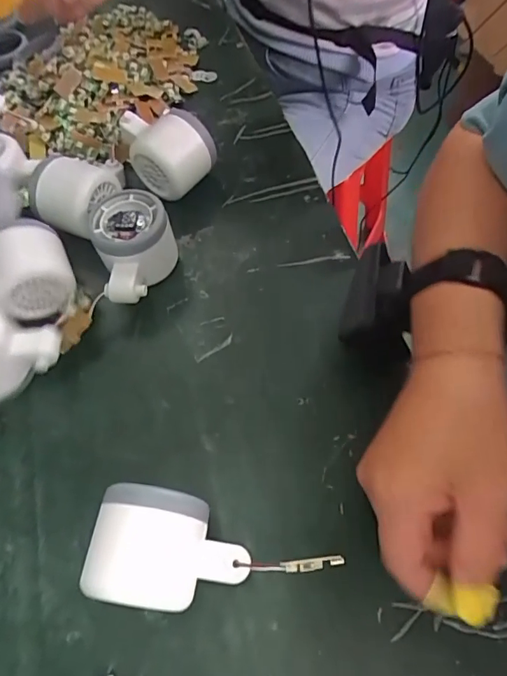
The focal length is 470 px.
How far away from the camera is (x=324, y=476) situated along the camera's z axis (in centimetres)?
29.9

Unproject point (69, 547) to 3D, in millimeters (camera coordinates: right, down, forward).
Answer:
(-110, 126, 285)

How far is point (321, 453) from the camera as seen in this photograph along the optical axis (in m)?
0.31

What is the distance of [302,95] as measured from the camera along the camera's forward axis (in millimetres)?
718

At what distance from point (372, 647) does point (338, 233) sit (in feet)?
0.94

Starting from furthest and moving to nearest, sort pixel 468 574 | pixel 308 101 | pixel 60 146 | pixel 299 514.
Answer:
pixel 308 101
pixel 60 146
pixel 299 514
pixel 468 574

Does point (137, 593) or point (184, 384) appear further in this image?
point (184, 384)

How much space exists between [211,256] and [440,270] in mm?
181

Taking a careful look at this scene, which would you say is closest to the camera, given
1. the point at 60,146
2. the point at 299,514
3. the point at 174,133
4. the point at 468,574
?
the point at 468,574

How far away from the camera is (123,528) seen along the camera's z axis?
0.24 m

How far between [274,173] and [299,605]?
343 millimetres

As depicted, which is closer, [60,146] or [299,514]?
[299,514]

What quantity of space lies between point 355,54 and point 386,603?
728 millimetres

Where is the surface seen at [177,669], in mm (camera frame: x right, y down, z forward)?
(-41, 178, 254)

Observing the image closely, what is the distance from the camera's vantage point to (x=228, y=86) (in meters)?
0.50

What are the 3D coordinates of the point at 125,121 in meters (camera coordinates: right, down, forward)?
(-0.109, -0.186, 0.406)

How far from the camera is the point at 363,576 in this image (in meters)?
0.27

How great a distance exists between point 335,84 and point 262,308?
20.53 inches

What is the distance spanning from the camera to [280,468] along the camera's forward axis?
30.3 cm

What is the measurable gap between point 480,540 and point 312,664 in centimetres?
11.4

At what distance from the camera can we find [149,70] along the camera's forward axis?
0.50 meters

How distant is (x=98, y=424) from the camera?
32.3 cm
